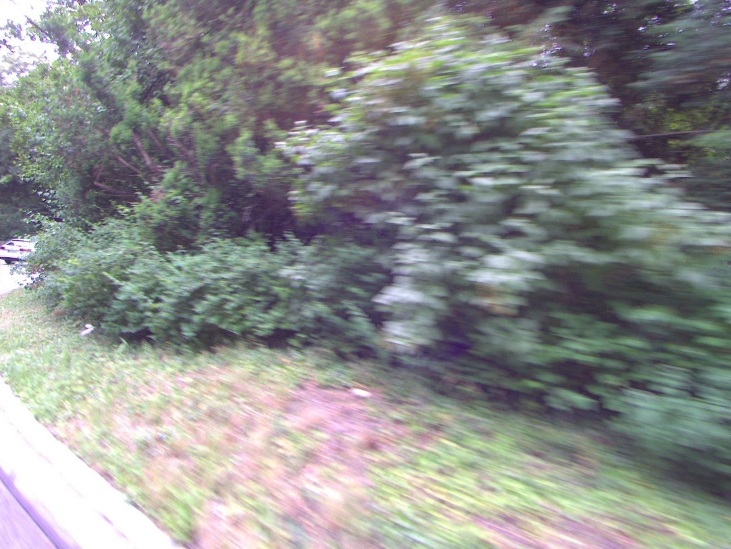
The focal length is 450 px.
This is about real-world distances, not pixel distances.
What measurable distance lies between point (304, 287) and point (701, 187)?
10.3ft

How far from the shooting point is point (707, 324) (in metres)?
2.39

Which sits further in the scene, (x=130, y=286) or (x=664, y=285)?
(x=130, y=286)

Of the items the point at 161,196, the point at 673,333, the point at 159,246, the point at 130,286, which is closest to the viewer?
the point at 673,333

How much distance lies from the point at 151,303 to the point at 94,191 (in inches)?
99.3

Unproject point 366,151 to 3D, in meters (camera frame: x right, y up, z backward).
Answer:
(0.01, 0.81, -3.11)

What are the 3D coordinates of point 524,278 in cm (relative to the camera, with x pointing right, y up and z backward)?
(84, -2, -235)

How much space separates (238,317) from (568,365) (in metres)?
2.85

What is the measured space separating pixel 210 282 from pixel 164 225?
123 cm

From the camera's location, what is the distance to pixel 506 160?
2.62 metres

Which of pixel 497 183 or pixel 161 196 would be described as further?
pixel 161 196

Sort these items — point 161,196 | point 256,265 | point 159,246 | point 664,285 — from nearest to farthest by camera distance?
1. point 664,285
2. point 256,265
3. point 161,196
4. point 159,246

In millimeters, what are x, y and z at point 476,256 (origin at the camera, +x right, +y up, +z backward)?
(652, 99, -2602)

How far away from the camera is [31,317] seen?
6933 mm

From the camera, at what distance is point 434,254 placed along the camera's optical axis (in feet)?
8.95

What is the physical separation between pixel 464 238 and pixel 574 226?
2.12ft

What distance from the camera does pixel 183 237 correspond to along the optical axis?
5293mm

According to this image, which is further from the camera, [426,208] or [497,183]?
[426,208]

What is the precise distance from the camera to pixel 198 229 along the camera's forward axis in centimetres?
552

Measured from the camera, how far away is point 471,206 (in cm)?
267

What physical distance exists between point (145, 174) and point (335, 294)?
3.52m

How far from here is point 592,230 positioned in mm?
2661

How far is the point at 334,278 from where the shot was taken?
3523mm
